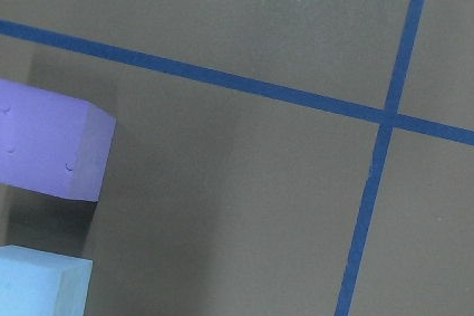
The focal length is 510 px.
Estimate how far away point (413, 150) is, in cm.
37.4
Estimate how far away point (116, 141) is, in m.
0.37
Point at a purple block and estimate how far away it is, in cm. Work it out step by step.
Position in the image: (42, 142)
Edge pixels: (31, 189), (55, 93)
Span in the image = √((55 - 31)² + (189 - 93)²) = 99 px
Real span ≈ 5.9 cm
Depth = focal length · real span / span in the image = 510 · 5.9 / 99 = 30.4 cm
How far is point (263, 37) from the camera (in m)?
0.37
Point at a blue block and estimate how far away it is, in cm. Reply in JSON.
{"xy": [22, 296], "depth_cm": 31.2}
